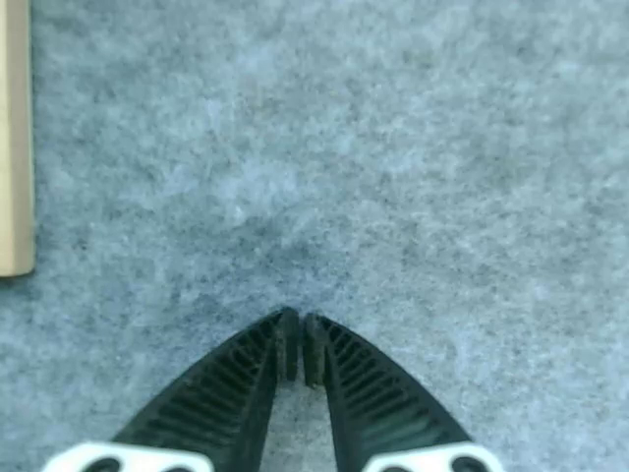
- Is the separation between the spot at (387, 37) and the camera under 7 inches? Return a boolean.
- True
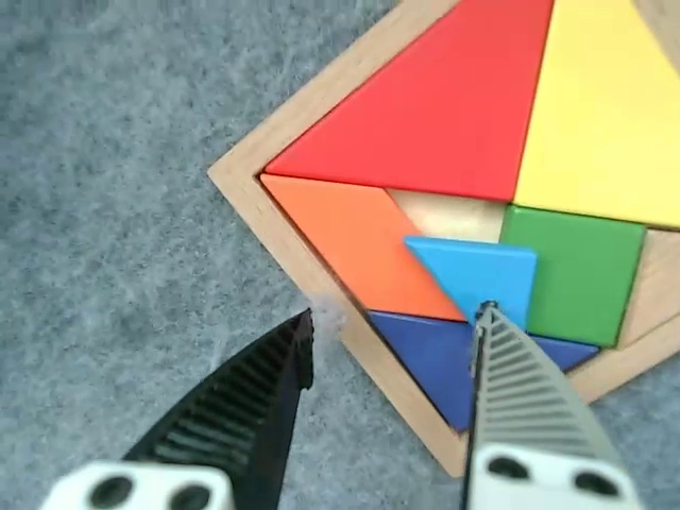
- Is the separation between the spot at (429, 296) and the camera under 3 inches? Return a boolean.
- False
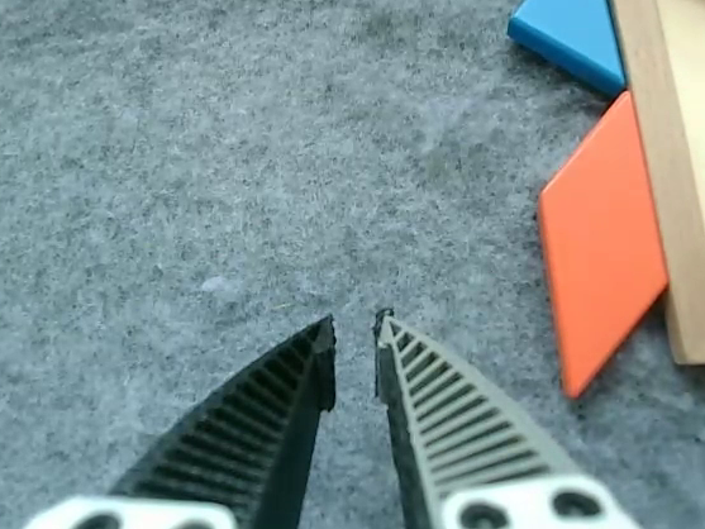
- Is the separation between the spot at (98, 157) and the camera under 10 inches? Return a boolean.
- True
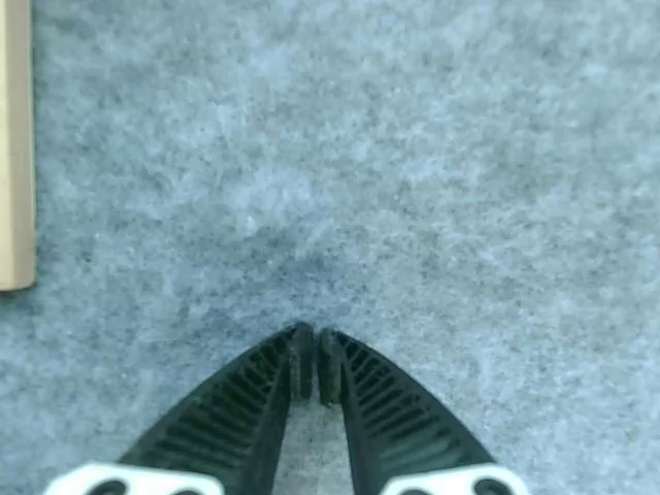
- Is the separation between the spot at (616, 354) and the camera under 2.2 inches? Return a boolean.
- False
